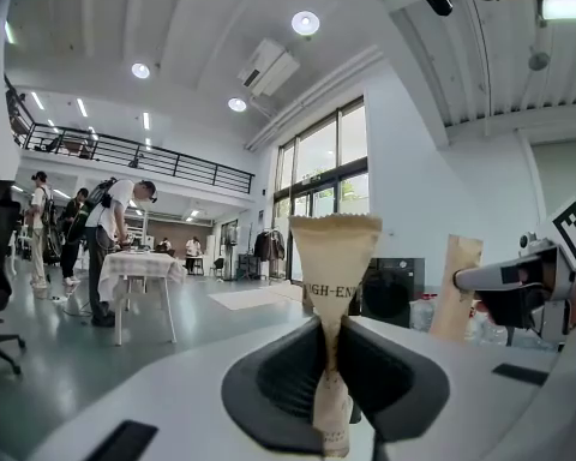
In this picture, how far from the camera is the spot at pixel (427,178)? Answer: 1.93 m
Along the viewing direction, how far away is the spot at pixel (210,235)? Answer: 7.45 m
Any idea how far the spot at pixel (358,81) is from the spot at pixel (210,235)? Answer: 7.24 m
